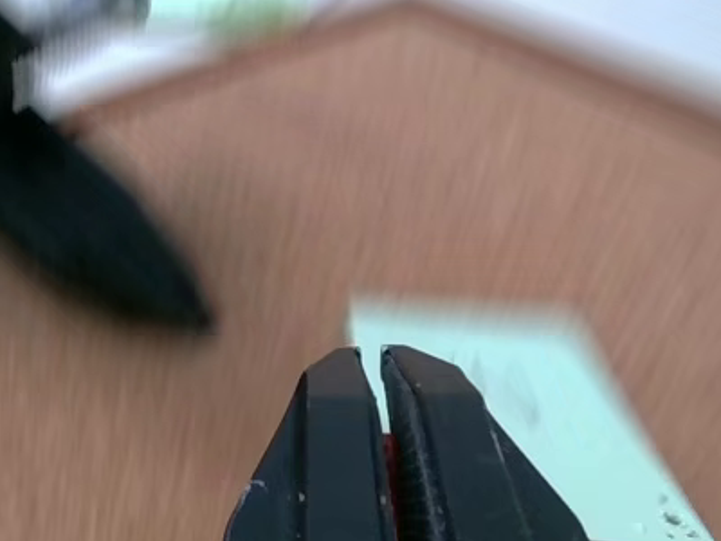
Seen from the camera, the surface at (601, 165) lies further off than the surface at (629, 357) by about 66 millimetres.
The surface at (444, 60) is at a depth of 305 millimetres.
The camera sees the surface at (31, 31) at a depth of 172 millimetres.
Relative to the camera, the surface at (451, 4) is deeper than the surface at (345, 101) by 74 millimetres.
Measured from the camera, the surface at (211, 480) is 144 millimetres away.
